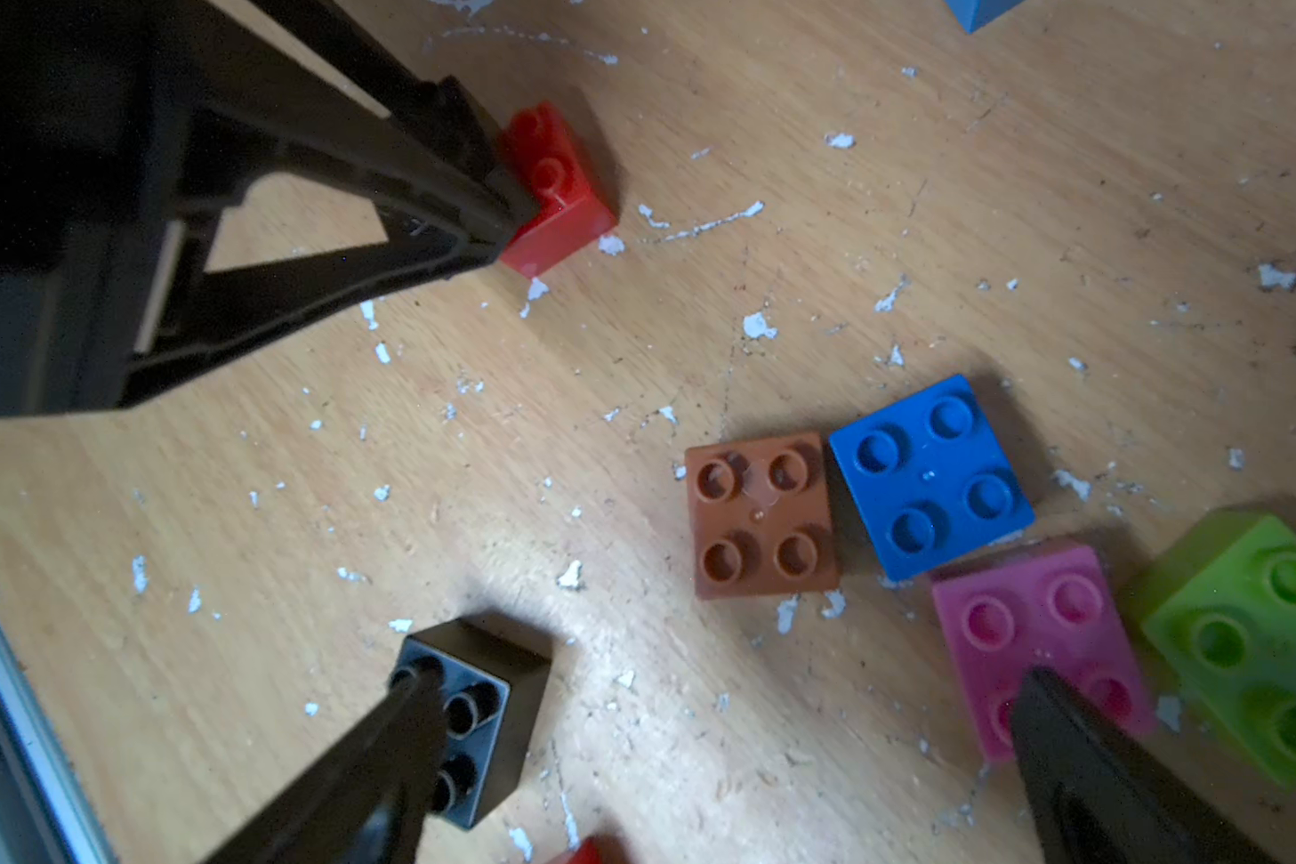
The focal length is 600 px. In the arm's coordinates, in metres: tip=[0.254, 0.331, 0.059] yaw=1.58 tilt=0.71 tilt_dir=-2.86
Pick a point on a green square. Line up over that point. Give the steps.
Green square: pixel (1280, 650)
Going straight down, the gripper lands at: (762, 638)
Gap right in the image ~ 0.096 m
Gap up in the image ~ 0.007 m (as if seen from straight overhead; perspective puts the point's pixel below the landing spot)
Image right, in the arm's axes = (cos(yaw), sin(yaw)) = (cos(1.58), sin(1.58)) = (-0.009, 1.000)
Image up, in the arm's axes = (-sin(yaw), cos(yaw)) = (-1.000, -0.009)
Move = gap right * image right + gap up * image up = 0.096 * (-0.009, 1.000) + 0.007 * (-1.000, -0.009) = (-0.008, 0.096) m
Goal = tip + move = (0.254, 0.331) + (-0.008, 0.096) = (0.246, 0.427) m
Length of the move = sqrt((-0.008)**2 + 0.096**2) = 0.096 m
Lined up before moving (within 0.02 m)? 0.096 >= 0.02, so no
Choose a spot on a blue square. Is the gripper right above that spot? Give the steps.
Blue square: pixel (924, 464)
Going straight down, the gripper lands at: (762, 638)
Gap right in the image ~ 0.037 m
Gap up in the image ~ 0.038 m
Image right, in the arm's axes = (cos(yaw), sin(yaw)) = (cos(1.58), sin(1.58)) = (-0.009, 1.000)
Image up, in the arm's axes = (-sin(yaw), cos(yaw)) = (-1.000, -0.009)
Move = gap right * image right + gap up * image up = 0.037 * (-0.009, 1.000) + 0.038 * (-1.000, -0.009) = (-0.038, 0.037) m
Goal = tip + move = (0.254, 0.331) + (-0.038, 0.037) = (0.216, 0.368) m
Length of the move = sqrt((-0.038)**2 + 0.037**2) = 0.053 m
Lined up (within 0.02 m)? 0.053 >= 0.02, so no
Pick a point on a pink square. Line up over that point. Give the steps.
Pink square: pixel (1031, 612)
Going straight down, the gripper lands at: (762, 638)
Gap right in the image ~ 0.055 m
Gap up in the image ~ 0.011 m
Image right, in the arm's axes = (cos(yaw), sin(yaw)) = (cos(1.58), sin(1.58)) = (-0.009, 1.000)
Image up, in the arm's axes = (-sin(yaw), cos(yaw)) = (-1.000, -0.009)
Move = gap right * image right + gap up * image up = 0.055 * (-0.009, 1.000) + 0.011 * (-1.000, -0.009) = (-0.011, 0.055) m
Goal = tip + move = (0.254, 0.331) + (-0.011, 0.055) = (0.243, 0.386) m
Length of the move = sqrt((-0.011)**2 + 0.055**2) = 0.056 m
Lined up before moving (within 0.02 m)? 0.056 >= 0.02, so no
